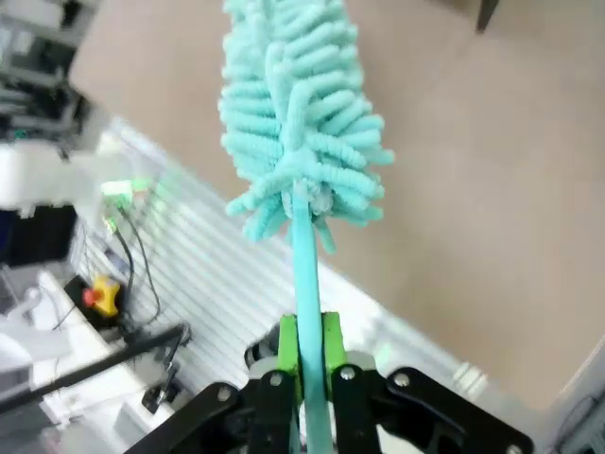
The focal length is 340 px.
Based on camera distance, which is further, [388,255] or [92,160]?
[92,160]

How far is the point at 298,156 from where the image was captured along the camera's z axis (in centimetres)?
13.7

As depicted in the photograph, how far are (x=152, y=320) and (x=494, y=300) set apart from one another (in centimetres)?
71.8

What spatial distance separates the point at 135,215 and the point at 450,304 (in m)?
0.679

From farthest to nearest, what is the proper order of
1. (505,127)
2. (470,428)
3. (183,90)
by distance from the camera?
1. (183,90)
2. (505,127)
3. (470,428)

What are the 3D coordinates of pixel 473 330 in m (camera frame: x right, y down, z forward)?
(0.234, 0.123, 0.405)

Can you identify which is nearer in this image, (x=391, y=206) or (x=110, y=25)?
(x=391, y=206)

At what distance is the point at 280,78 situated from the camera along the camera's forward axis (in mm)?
133

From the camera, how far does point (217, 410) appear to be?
90 mm

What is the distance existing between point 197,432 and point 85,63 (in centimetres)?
91.7

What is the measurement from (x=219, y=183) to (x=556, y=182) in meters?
0.486

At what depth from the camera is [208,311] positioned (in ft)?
2.186

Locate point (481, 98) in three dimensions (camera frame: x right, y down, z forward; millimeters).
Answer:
(235, -176, 371)

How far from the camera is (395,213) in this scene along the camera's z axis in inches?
17.55

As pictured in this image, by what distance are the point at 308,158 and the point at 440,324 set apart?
0.375 metres

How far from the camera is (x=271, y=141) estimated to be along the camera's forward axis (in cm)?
14.6

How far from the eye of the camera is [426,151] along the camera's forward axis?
16.38 inches

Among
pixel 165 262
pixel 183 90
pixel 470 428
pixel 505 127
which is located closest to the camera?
pixel 470 428

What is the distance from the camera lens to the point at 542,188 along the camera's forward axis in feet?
1.139

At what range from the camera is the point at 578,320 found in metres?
0.331

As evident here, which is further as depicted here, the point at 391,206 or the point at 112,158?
the point at 112,158

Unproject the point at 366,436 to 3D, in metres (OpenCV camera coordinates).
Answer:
(0.018, 0.052, 0.079)

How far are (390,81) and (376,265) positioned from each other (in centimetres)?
25.4
